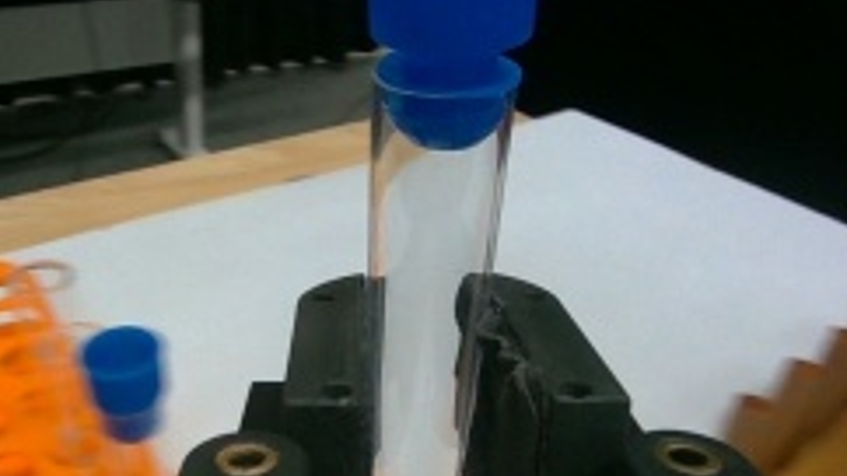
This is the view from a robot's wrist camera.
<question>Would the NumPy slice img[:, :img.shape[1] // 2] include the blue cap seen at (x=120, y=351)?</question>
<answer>Yes.</answer>
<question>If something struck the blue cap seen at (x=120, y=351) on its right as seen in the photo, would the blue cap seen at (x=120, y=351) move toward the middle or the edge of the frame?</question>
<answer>The edge.</answer>
